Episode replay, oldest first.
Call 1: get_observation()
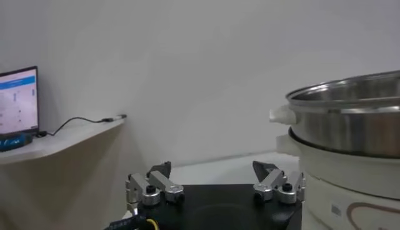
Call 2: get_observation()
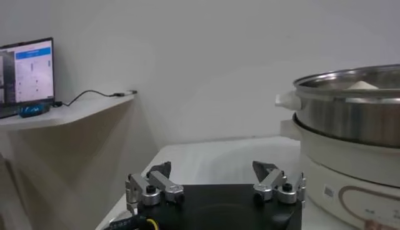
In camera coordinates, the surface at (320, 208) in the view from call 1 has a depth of 33.3 cm.
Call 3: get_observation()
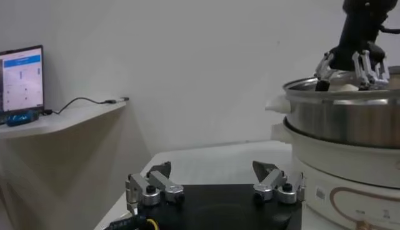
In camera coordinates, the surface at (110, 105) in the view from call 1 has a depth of 73.8 cm.
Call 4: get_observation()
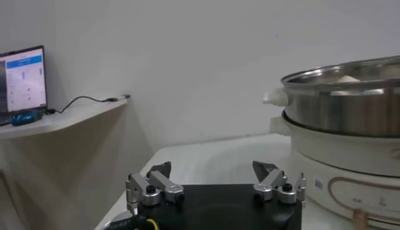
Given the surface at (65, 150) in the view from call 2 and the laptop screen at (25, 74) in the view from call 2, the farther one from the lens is the surface at (65, 150) in the view from call 2.
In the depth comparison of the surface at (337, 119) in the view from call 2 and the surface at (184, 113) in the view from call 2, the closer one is the surface at (337, 119) in the view from call 2.
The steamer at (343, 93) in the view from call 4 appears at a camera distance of 26.7 cm.
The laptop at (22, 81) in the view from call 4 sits 74.3 cm from the camera.
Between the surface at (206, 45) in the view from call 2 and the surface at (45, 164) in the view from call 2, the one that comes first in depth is the surface at (206, 45) in the view from call 2.
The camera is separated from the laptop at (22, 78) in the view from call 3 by 73.1 cm.
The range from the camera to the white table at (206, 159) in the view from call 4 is 62.6 cm.
